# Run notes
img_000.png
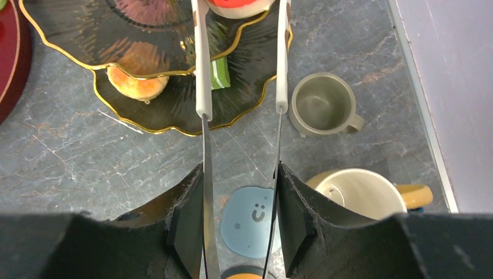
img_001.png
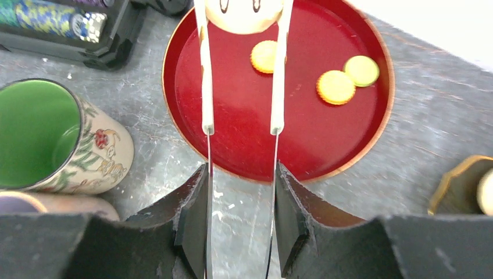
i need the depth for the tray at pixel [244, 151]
32.3 centimeters
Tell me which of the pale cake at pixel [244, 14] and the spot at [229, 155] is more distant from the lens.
the spot at [229, 155]
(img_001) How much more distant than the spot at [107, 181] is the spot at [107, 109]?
5.5 centimeters
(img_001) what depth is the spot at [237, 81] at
34.9 centimeters
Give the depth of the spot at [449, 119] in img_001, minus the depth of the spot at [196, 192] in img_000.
23.3 centimeters
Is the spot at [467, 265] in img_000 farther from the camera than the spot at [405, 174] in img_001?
no
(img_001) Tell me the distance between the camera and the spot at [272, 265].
29.2 centimeters
